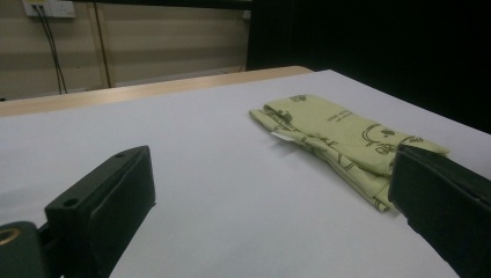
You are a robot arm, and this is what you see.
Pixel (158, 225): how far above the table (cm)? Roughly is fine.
about 0 centimetres
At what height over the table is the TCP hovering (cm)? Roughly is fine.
about 12 centimetres
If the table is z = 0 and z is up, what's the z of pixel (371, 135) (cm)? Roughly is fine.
about 3 centimetres
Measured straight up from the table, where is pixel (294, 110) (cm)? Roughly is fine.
about 2 centimetres
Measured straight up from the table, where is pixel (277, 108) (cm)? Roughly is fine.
about 2 centimetres
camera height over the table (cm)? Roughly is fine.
about 19 centimetres
